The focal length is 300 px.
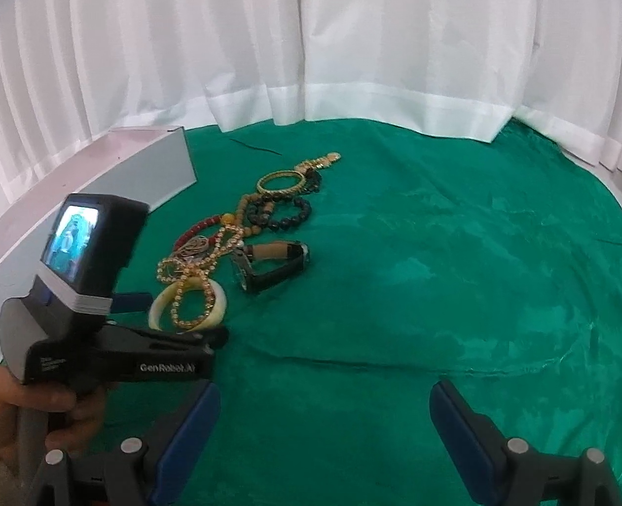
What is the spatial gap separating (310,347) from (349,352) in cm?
3.0

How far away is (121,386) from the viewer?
20.3 centimetres

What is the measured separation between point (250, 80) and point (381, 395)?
67.0 centimetres

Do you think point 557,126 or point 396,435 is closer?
point 396,435

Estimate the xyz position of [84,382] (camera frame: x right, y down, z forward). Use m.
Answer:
(-0.124, 0.064, 0.118)

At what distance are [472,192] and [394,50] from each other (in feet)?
1.164

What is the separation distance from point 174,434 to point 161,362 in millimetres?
97

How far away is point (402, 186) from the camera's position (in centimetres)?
38.7

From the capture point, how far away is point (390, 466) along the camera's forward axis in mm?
150

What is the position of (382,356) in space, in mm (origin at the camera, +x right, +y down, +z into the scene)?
(53, 76, 213)

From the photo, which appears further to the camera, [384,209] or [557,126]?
[557,126]

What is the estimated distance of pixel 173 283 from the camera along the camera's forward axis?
29.5 centimetres

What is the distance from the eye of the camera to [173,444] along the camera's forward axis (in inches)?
2.49

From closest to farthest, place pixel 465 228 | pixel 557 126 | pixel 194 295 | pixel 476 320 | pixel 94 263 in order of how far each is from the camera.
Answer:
1. pixel 94 263
2. pixel 476 320
3. pixel 194 295
4. pixel 465 228
5. pixel 557 126

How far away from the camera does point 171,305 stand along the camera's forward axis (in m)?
0.270

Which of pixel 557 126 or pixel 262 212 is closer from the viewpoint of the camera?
pixel 262 212

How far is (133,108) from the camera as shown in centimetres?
66.9

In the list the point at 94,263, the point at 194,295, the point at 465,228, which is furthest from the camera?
the point at 465,228

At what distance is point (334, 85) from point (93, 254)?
1.970 ft

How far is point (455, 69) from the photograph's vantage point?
0.463 m

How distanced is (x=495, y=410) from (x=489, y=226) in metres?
0.227

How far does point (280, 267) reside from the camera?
0.269 meters

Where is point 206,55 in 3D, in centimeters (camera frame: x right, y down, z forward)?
(-23.4, -45.1, 54.7)
